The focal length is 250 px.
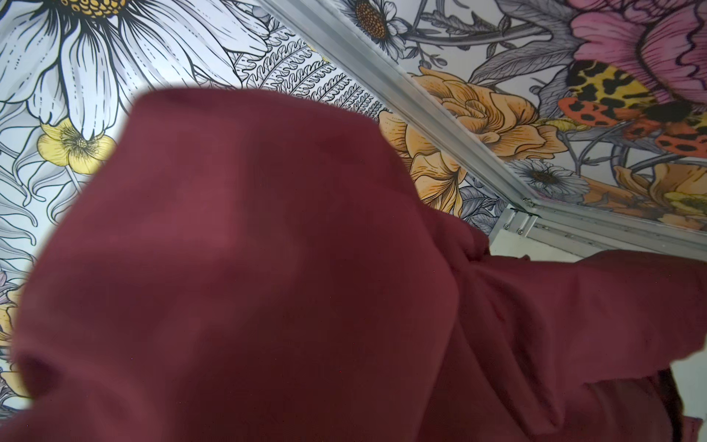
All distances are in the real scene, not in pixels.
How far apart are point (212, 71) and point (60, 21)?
0.13m

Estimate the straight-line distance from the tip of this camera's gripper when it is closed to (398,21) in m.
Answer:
0.31

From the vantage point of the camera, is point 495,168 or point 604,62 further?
point 495,168

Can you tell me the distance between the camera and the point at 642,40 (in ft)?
0.53

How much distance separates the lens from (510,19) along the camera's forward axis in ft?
0.64

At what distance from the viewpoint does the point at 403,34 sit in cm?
27.1

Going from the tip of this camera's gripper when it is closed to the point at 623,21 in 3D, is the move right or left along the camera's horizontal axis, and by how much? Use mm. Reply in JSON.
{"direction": "right", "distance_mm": 177}

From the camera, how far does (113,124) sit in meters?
0.28

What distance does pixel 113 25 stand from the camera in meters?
0.26

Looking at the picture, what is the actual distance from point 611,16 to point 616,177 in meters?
0.24

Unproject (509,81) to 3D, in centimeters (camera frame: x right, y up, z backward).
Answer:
(16.9, 14.7, -25.6)

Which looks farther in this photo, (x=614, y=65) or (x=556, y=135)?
(x=556, y=135)

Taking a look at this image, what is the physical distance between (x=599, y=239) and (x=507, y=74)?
0.32 metres

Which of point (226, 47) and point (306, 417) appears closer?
point (306, 417)

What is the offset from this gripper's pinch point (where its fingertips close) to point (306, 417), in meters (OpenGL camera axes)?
(-0.014, -0.013, 0.003)

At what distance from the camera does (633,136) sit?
24.0 cm

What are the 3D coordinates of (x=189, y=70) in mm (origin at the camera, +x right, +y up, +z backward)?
(-187, 181, -293)

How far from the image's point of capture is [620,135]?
246 millimetres

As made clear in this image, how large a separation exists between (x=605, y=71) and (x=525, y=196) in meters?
0.36

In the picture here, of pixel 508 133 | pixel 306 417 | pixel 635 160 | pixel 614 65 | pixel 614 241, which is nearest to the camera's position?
pixel 306 417

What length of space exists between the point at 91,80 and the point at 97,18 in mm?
57

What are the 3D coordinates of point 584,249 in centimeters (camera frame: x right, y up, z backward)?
(37.7, -2.3, -39.0)

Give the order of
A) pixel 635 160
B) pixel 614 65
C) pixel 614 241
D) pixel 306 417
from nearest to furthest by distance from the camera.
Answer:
pixel 306 417 → pixel 614 65 → pixel 635 160 → pixel 614 241

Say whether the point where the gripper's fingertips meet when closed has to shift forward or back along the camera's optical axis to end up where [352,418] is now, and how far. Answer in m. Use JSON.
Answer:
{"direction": "back", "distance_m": 0.030}

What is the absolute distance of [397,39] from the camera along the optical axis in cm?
28.3

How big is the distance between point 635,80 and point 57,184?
1.850 ft

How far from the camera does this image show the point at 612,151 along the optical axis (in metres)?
0.27
